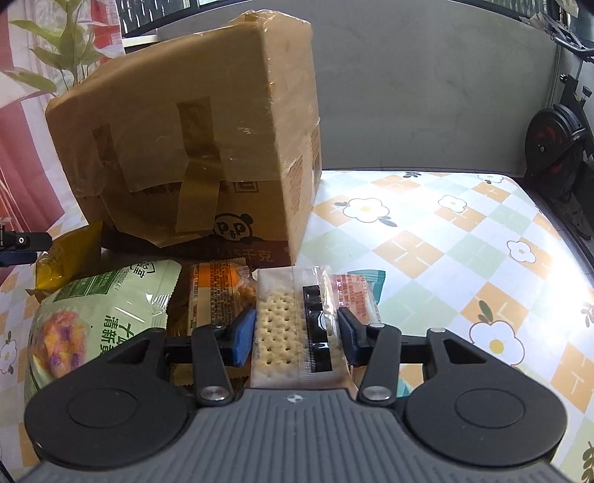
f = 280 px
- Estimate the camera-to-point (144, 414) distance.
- 4.4 cm
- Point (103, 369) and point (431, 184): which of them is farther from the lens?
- point (431, 184)
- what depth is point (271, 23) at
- 14.4 cm
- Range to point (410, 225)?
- 30.4 cm
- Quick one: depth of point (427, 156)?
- 137.7 cm
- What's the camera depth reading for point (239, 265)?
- 25.1 cm
